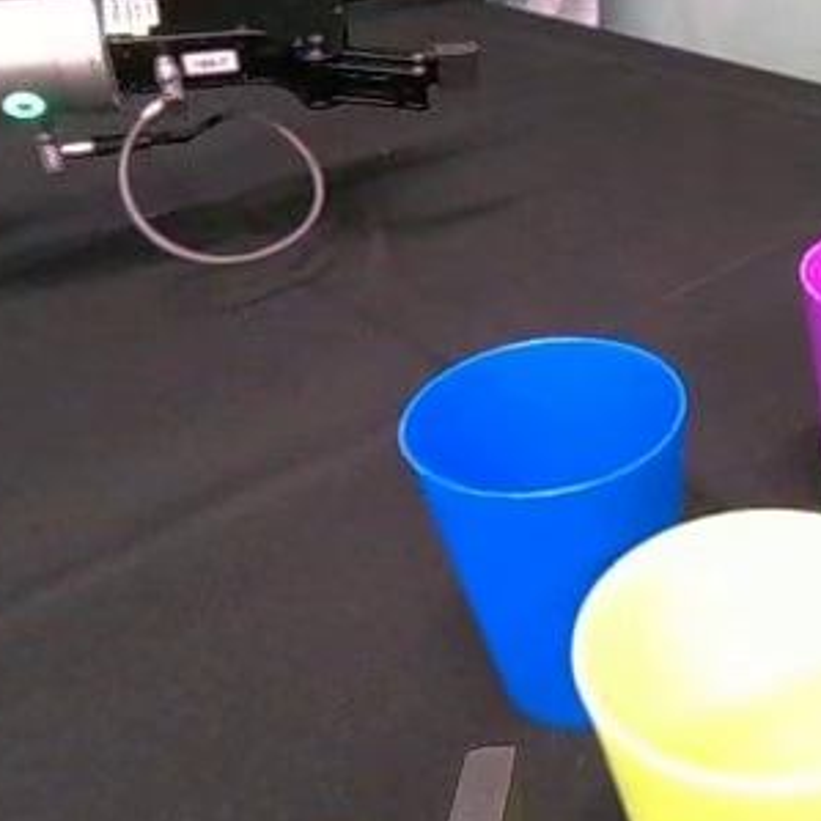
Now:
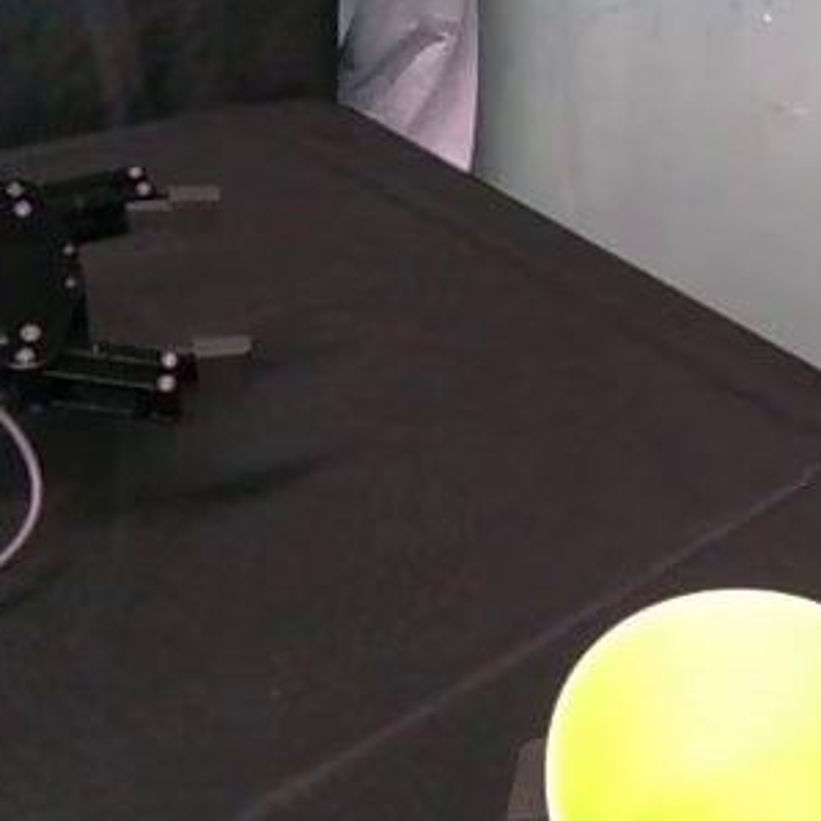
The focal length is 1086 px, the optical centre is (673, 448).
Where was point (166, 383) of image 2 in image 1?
[418, 70]
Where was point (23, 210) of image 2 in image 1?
out of view
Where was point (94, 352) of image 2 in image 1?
[363, 53]
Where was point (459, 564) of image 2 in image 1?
[647, 237]
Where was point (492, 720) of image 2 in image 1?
[691, 311]
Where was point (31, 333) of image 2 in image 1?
[317, 39]
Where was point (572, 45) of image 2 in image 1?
out of view
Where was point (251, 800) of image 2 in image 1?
hidden
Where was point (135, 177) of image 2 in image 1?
out of view
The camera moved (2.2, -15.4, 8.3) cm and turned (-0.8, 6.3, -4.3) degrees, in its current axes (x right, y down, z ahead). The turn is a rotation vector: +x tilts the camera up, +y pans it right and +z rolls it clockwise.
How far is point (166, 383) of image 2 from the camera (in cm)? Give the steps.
Same point in image 1: (418, 70)
Lens distortion: small
Without the rotation = (418, 70) rotated by (0.8, -6.3, 4.3) degrees = (318, 17)
Shift in y = 17 - 383 = -366 px
Pixels from centre = 17 - 448 = -431 px
Depth = (focal length × move down - pixels from centre × move ahead) / shift = (1086 × (-15.4) - (-431) × 8.3) / (-366) = (-16724.4 - (-3577.3)) / (-366) = -13147.1 / (-366) = 35.9 cm
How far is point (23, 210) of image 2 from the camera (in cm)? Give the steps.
Same point in image 1: out of view, so can't triangulate
Depth ≈ 37.5 cm
